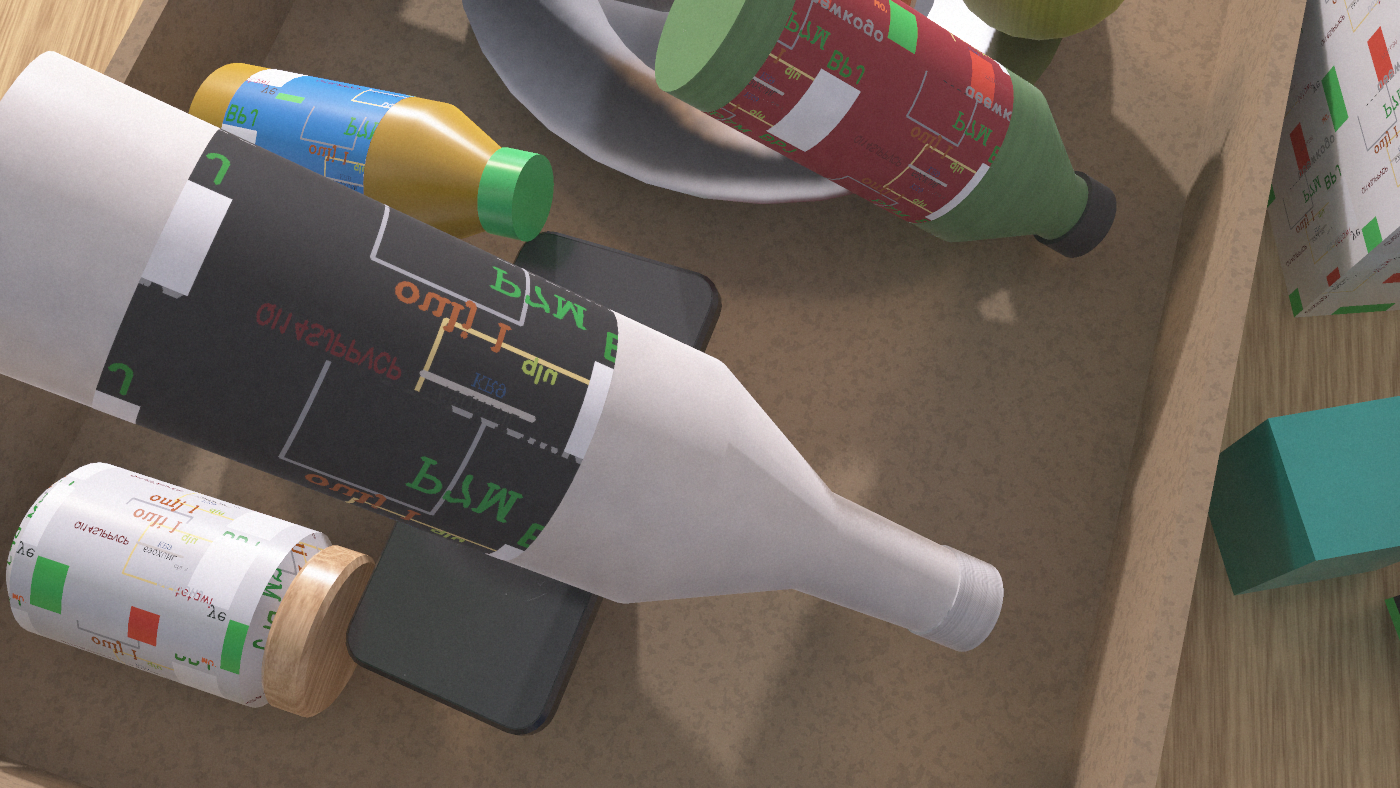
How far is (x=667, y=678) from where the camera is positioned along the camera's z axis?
438 mm

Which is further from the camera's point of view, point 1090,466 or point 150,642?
point 1090,466

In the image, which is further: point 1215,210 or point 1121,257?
point 1121,257

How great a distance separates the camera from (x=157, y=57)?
1.479 feet

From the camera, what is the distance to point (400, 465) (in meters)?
0.302

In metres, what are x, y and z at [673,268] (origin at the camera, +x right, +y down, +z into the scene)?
(-0.009, -0.042, 0.413)

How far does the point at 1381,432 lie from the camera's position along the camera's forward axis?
39.8 cm

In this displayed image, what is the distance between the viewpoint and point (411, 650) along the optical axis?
0.393 m

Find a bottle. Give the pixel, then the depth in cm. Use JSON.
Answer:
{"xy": [385, 148], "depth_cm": 40.9}

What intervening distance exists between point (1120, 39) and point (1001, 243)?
4.35 inches

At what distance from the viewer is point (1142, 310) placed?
480mm

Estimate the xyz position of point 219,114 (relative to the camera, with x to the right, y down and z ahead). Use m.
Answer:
(-0.167, -0.097, 0.428)

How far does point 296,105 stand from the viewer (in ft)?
1.385

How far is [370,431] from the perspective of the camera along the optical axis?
296 mm

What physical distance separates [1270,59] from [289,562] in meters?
0.376

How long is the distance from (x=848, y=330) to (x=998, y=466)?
77 millimetres

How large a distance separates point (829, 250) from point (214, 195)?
264mm

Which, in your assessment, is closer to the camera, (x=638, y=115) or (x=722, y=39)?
(x=722, y=39)
